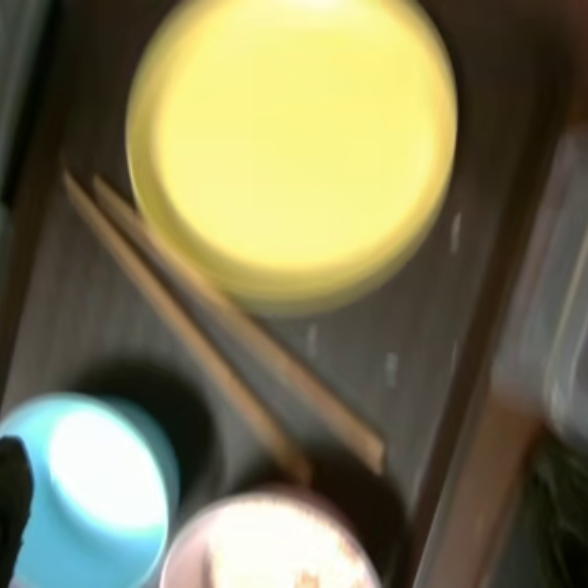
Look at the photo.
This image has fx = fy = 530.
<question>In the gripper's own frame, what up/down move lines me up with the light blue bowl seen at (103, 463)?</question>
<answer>0.170 m down.</answer>
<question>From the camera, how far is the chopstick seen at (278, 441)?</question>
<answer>Approx. 0.315 m.</answer>
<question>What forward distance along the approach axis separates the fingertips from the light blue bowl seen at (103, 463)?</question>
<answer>Approx. 0.190 m.</answer>
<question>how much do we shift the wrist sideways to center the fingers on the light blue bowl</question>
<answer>0.109 m to the left.</answer>
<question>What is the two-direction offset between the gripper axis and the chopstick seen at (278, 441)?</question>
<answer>0.003 m to the right; 0.141 m down.</answer>
